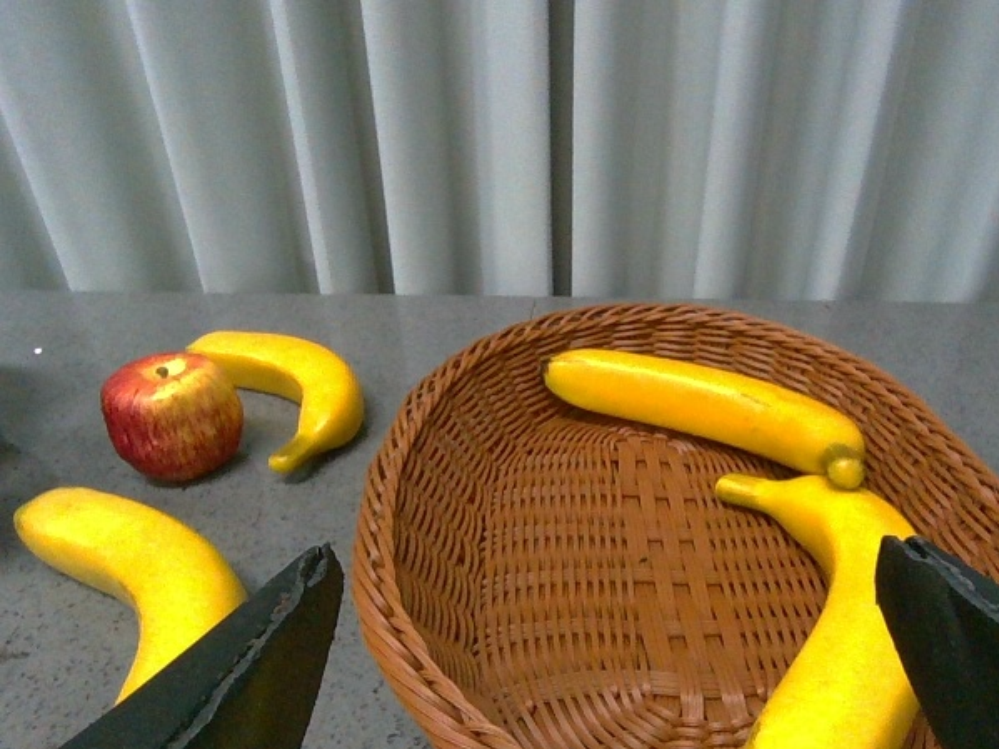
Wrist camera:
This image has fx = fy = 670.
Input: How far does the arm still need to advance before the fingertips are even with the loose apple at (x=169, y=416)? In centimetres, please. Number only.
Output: 23.3
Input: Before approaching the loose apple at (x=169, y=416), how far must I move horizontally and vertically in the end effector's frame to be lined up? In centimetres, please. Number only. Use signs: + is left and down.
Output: (+20.8, +11.4)
